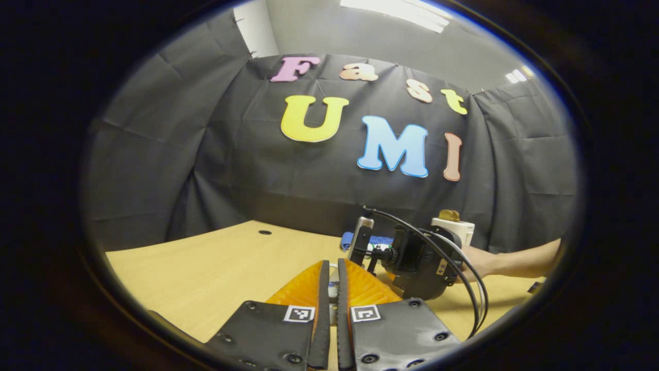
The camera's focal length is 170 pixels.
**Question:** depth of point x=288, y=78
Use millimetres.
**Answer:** 830

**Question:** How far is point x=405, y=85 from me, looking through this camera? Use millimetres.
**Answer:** 802

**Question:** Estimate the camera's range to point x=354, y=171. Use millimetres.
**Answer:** 745

